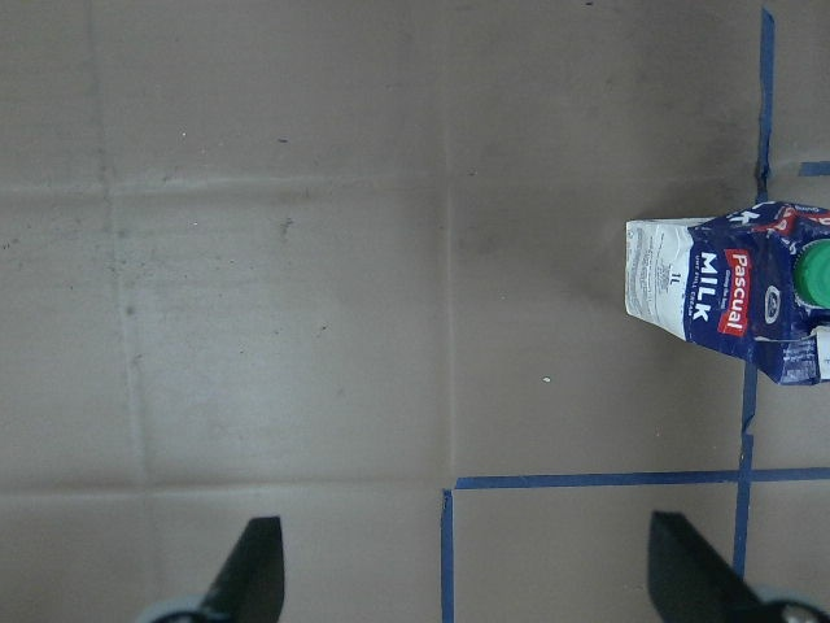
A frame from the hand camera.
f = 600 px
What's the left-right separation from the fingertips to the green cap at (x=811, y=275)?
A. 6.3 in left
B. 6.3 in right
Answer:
B
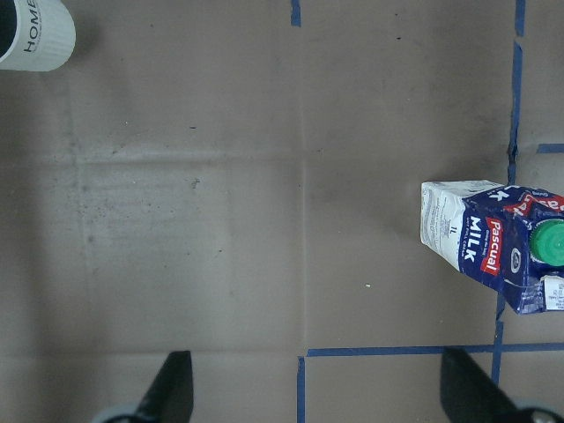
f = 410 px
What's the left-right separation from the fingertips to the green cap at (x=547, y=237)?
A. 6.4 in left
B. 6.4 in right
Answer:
B
